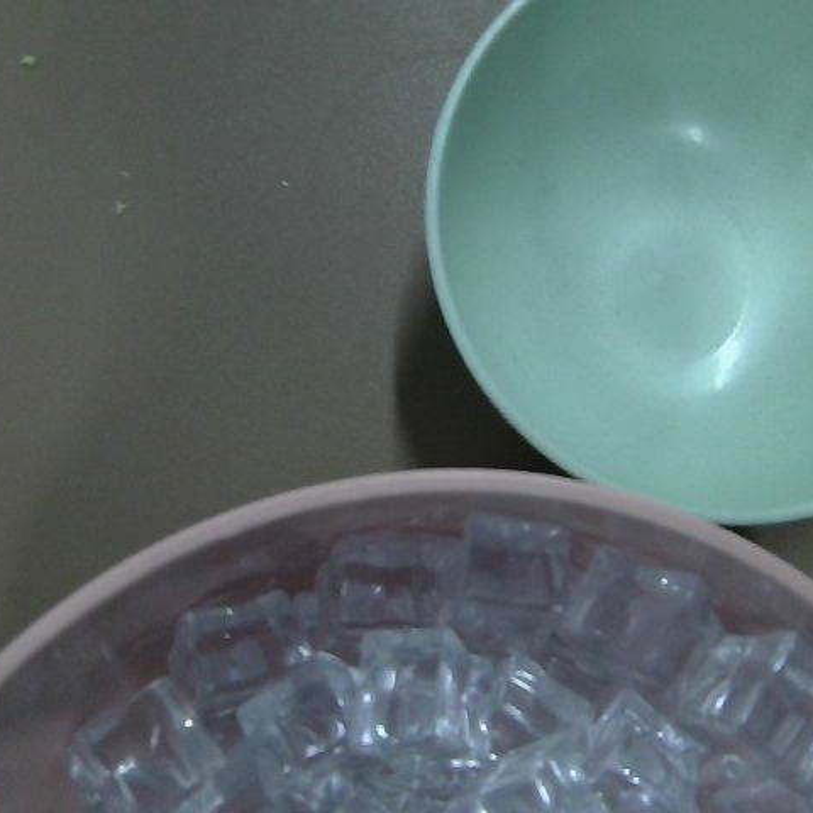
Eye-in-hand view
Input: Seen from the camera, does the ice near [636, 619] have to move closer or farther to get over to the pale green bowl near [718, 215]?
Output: Farther
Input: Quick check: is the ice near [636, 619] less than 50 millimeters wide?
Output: Yes
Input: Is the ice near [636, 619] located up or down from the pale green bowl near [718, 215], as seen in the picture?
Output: Down
